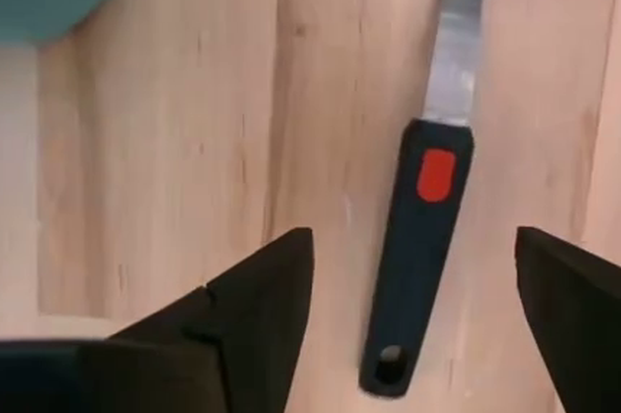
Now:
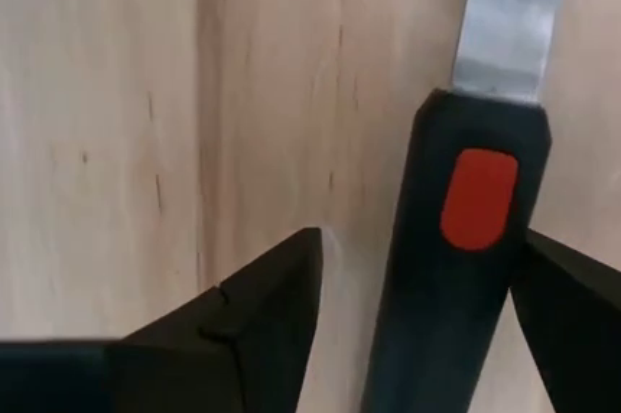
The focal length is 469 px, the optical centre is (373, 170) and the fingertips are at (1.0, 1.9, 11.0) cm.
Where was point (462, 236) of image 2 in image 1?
[429, 194]
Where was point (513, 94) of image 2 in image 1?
[454, 120]
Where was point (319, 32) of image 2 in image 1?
[344, 83]
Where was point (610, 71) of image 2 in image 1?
[509, 105]
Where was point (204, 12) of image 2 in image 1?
[279, 67]
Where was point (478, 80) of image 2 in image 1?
[436, 112]
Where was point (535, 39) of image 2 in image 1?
[464, 91]
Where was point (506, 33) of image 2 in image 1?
[449, 88]
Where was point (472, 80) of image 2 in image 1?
[433, 112]
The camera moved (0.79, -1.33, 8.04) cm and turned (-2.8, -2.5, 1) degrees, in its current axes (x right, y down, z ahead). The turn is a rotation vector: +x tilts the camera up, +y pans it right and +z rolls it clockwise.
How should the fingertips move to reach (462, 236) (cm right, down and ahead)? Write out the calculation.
In image 1: (429, 194)
Lens distortion: small
Corrected for the turn = (429, 194) rotated by (2.8, 2.5, -1) degrees = (450, 170)
Disparity in y = 170 − 236 = -66 px
Pixels from centre = 170 − 170 = 0 px
Depth = (focal length × move down − pixels from centre × move ahead) / disparity = (469 × (-1.33) − 0 × 8.04) / (-66) = (-623.77 − 0) / (-66) = -623.77 / (-66) = 9.5 cm
Right of the camera = (x − centre x) × depth / focal length = (462 − 373) × 9.5 / 469 = 1.8 cm
Down from the camera = (y − centre y) × depth / focal length = (236 − 170) × 9.5 / 469 = 1.3 cm
From the fingertips = (right, down, depth) − fingertips = (1.8, 1.3, 9.5) − (1.0, 1.9, 11.0) = (0.8, -0.6, -1.5) cm
Would closing now pinch that exact spot? maybe
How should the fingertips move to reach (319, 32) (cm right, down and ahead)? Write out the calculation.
In image 1: (344, 83)
Lens distortion: small
Corrected for the turn = (344, 83) rotated by (2.8, 2.5, -1) degrees = (363, 60)
Disparity in x = 363 − 319 = 44 px
Pixels from centre = 363 − 373 = -10 px
Depth = (focal length × move right − pixels from centre × move ahead) / disparity = (469 × 0.79 − (-10) × 8.04) / 44 = (370.51 − (-80.4)) / 44 = 450.91 / 44 = 10.2 cm
Right of the camera = (x − centre x) × depth / focal length = (319 − 373) × 10.2 / 469 = -1.2 cm
Down from the camera = (y − centre y) × depth / focal length = (32 − 170) × 10.2 / 469 = -3.0 cm
From the fingertips = (right, down, depth) − fingertips = (-1.2, -3.0, 10.2) − (1.0, 1.9, 11.0) = (-2.2, -4.9, -0.8) cm
Would closing now pinch that exact spot? no
